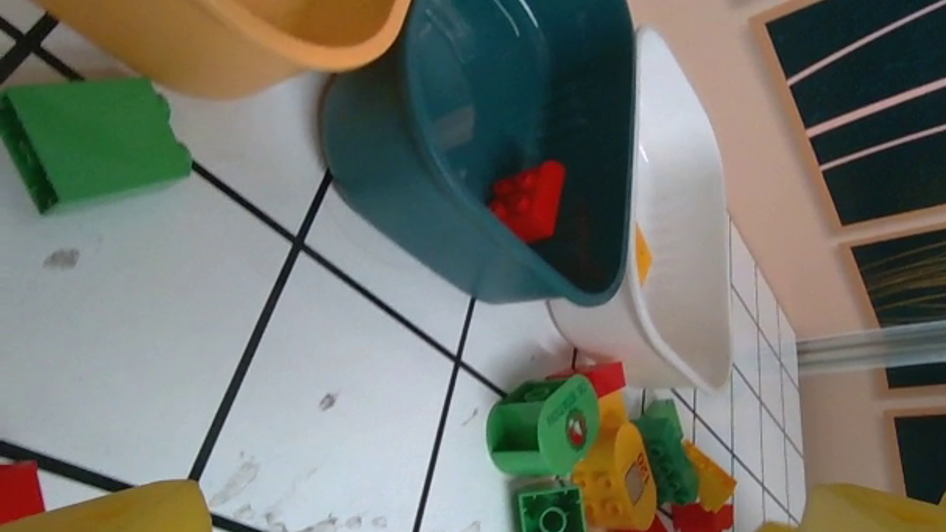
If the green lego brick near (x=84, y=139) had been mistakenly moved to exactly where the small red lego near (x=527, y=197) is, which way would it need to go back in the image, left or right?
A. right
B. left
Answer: B
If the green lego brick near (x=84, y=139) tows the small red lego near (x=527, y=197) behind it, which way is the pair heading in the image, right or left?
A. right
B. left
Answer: B
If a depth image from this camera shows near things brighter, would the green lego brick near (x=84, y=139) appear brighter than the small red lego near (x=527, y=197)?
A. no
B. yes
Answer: B
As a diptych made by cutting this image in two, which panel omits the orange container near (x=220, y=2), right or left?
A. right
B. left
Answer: A
